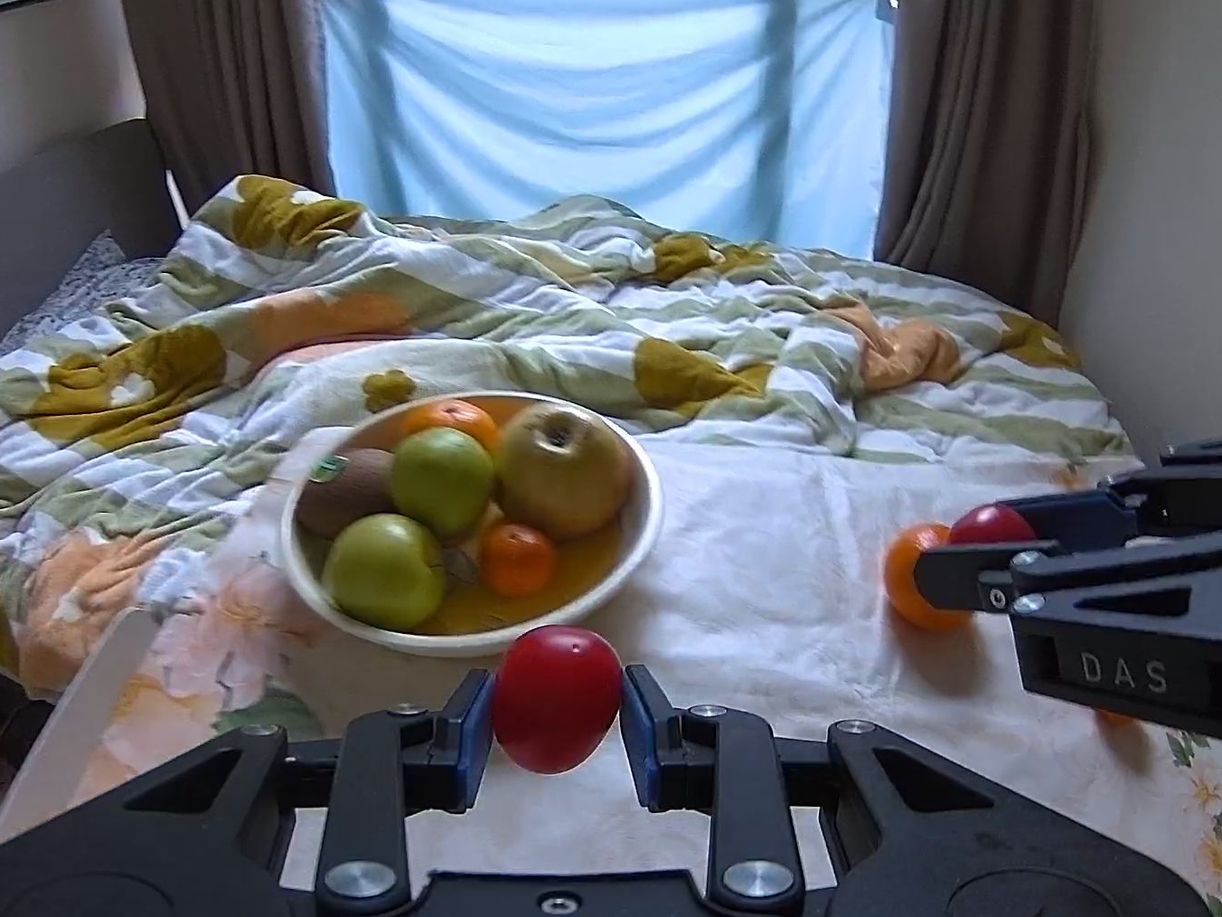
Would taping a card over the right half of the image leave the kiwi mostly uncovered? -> yes
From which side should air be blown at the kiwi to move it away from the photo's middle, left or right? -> right
